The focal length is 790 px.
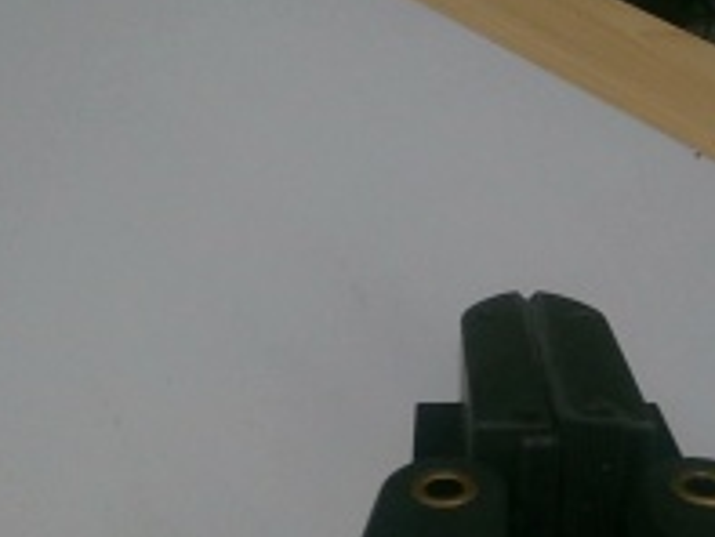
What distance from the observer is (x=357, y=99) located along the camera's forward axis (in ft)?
1.045

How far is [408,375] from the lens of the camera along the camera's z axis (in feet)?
0.748

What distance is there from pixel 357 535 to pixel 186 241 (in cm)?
11.9

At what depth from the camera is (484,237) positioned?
0.868 feet

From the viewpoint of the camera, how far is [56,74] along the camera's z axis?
336 mm

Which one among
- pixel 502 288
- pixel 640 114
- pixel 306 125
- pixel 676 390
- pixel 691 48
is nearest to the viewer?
pixel 676 390

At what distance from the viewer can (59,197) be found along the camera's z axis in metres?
0.286

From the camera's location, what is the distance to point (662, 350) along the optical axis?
229mm

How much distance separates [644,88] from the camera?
34.2 cm

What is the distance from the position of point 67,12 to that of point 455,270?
0.740 ft

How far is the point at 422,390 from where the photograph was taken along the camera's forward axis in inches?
8.83

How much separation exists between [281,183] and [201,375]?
0.084 metres

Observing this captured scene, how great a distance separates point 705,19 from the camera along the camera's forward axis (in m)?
1.615

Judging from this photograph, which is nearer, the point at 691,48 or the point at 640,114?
the point at 640,114

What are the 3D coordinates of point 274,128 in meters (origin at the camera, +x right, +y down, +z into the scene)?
(-0.031, -0.053, 0.308)

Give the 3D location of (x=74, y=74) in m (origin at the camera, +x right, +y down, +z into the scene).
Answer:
(-0.113, -0.078, 0.336)

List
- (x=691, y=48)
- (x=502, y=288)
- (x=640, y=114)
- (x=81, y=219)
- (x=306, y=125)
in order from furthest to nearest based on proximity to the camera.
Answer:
(x=691, y=48) > (x=640, y=114) > (x=306, y=125) > (x=81, y=219) > (x=502, y=288)

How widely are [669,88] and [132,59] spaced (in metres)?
0.231

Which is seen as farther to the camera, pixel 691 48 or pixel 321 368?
pixel 691 48

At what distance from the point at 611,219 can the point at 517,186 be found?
0.035m

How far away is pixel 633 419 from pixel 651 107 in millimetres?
300

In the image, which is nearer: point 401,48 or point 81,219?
point 81,219

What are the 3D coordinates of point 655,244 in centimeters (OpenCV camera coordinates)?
(10.1, -0.8, 25.8)
